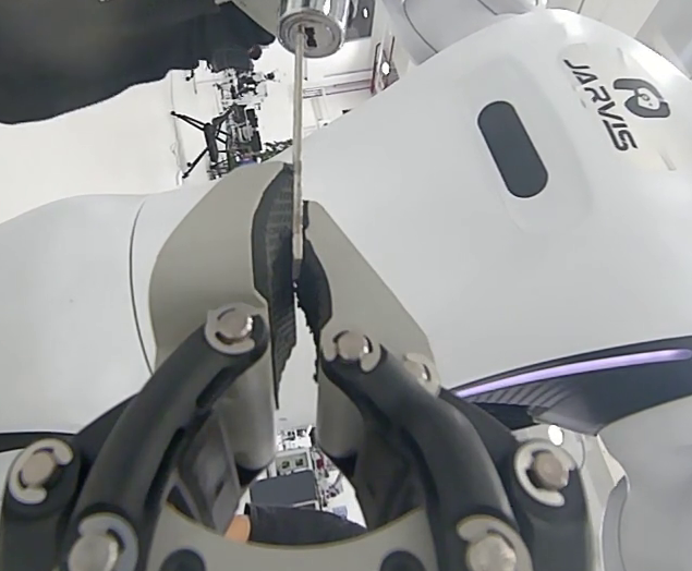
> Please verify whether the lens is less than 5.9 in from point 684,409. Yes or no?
No.
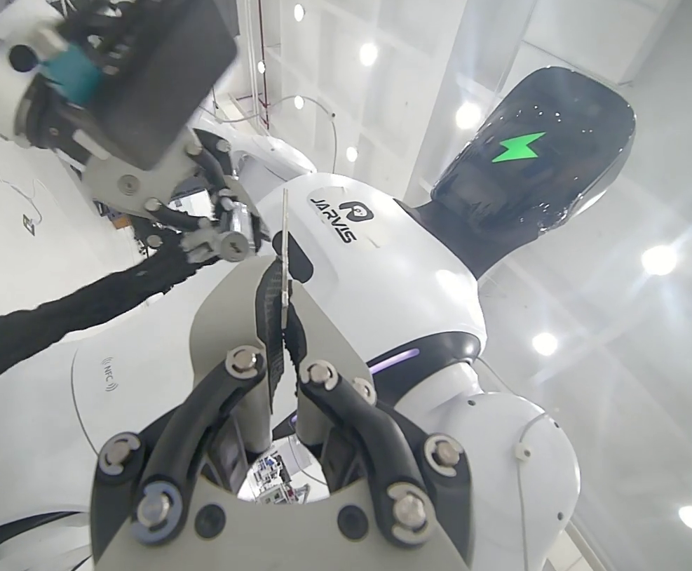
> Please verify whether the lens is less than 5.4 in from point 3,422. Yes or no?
No.
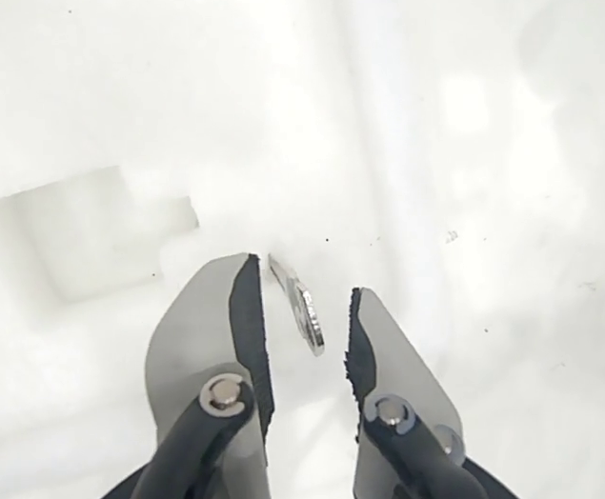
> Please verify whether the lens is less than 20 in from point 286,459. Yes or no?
Yes.
